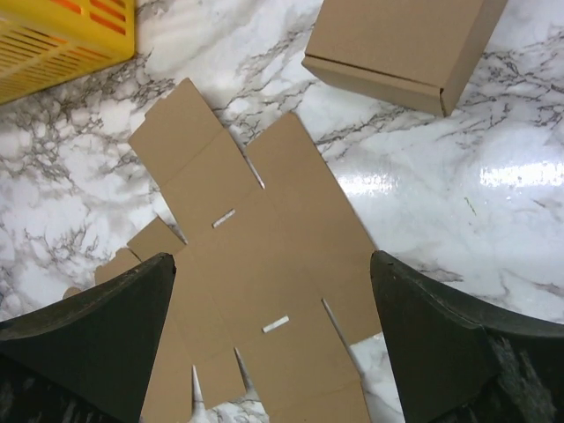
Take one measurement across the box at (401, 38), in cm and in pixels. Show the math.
Physical span ≈ 10.1 cm
Edge pixels: (319, 16), (478, 59)
Apparent span = √((478 - 319)² + (59 - 16)²) = 165 px
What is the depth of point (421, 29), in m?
0.19
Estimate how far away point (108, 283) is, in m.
0.11
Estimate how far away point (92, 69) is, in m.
0.39
